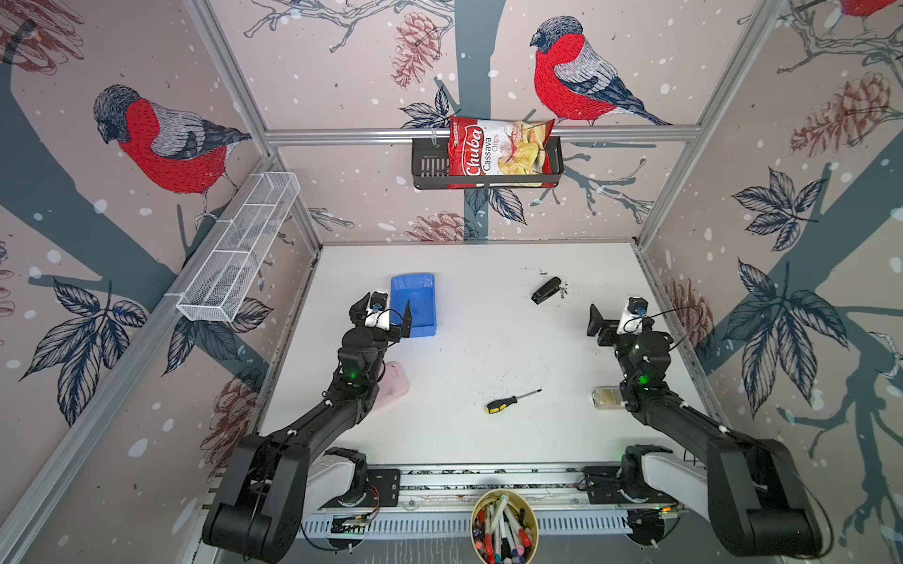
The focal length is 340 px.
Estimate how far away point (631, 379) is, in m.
0.669
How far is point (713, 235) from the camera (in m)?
0.924
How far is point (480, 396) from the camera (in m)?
0.883
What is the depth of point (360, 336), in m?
0.651
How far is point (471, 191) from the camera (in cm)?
112.6
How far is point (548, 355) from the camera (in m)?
0.961
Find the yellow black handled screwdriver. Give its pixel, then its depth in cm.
(499, 405), 84.5 cm
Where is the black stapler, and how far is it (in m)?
(551, 287), 1.060 m
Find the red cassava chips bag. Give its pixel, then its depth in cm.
(484, 152), 89.3 cm
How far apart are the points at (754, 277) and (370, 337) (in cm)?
86.6
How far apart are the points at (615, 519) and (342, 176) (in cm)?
113.2
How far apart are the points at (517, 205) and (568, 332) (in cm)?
46.1
